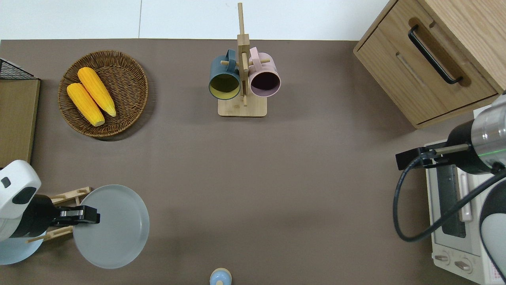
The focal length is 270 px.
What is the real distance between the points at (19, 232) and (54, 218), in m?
0.051
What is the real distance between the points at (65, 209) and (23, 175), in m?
0.106
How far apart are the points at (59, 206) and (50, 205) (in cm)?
3.6
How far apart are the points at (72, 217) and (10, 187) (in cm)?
13.1
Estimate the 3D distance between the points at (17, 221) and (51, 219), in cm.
5.6
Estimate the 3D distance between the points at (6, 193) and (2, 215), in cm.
3.2
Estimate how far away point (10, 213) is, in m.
0.420
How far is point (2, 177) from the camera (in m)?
0.437
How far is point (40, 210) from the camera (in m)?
0.472
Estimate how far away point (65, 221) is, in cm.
52.7
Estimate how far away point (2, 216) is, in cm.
41.3
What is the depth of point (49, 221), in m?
0.485
